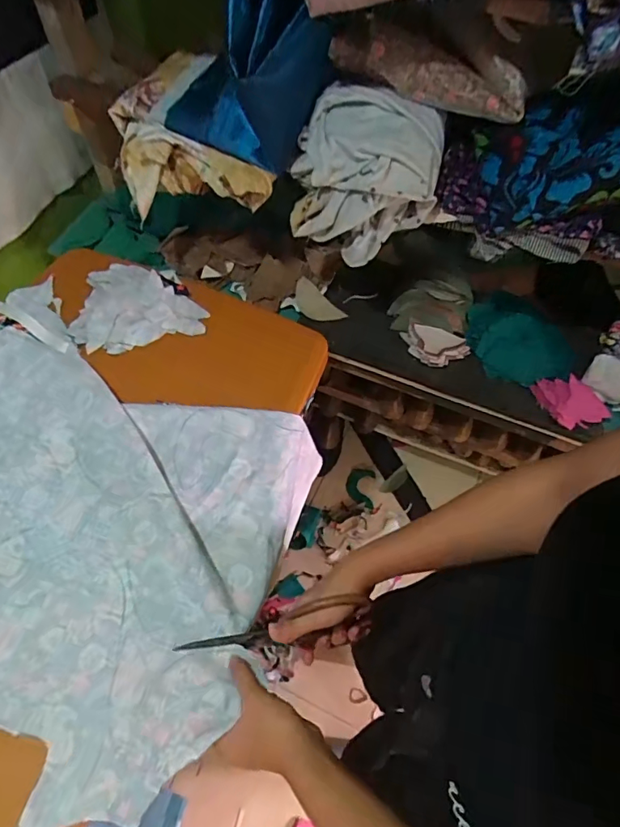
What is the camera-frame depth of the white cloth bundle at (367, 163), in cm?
66.4
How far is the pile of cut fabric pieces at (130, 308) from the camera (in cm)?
75.4
